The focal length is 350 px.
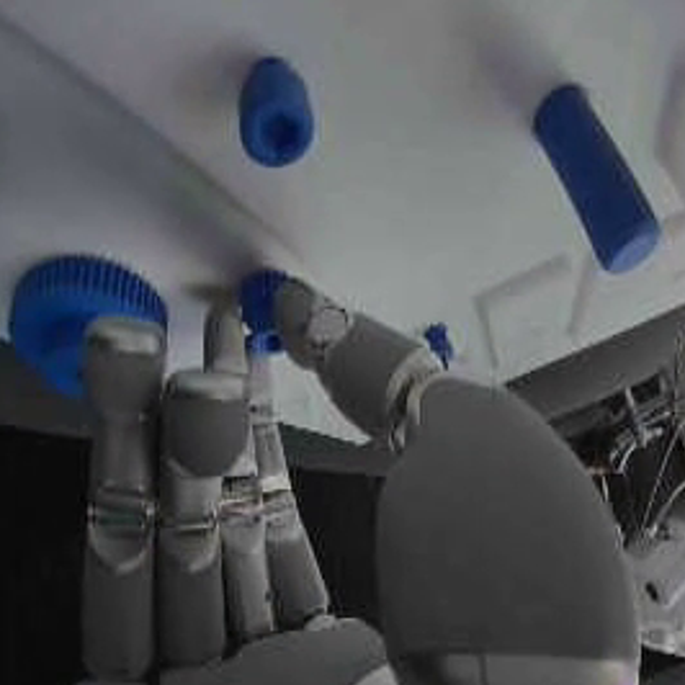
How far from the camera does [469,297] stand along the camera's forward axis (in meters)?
0.17

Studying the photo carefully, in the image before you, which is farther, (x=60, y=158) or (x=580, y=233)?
(x=580, y=233)

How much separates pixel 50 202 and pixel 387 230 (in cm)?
10.3

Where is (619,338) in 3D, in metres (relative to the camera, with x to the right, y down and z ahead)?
(0.281, -0.015, 0.293)

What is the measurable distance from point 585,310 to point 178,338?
24.5 cm

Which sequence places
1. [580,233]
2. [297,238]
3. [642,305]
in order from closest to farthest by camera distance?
[297,238] < [580,233] < [642,305]

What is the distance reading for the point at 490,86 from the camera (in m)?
0.07

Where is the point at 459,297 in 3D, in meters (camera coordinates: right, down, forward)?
(0.059, -0.019, 0.171)

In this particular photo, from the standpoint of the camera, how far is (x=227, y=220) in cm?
10.4

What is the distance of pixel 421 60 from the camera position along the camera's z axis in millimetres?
67

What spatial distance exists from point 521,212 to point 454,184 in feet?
0.12

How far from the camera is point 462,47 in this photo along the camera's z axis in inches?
2.55

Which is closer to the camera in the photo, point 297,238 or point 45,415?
point 297,238

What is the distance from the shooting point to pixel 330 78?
67 mm

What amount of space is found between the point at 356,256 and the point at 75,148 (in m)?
0.09

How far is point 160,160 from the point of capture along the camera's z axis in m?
0.08

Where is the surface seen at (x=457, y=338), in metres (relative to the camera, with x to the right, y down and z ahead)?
(0.071, -0.003, 0.212)

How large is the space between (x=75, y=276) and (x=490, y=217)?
13.8 cm

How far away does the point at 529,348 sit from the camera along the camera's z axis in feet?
0.80

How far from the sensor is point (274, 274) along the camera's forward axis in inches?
4.76

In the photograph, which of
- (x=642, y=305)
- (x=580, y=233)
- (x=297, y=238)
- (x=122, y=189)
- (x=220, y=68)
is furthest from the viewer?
(x=642, y=305)

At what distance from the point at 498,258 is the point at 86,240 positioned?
0.16 metres

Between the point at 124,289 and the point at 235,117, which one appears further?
the point at 124,289
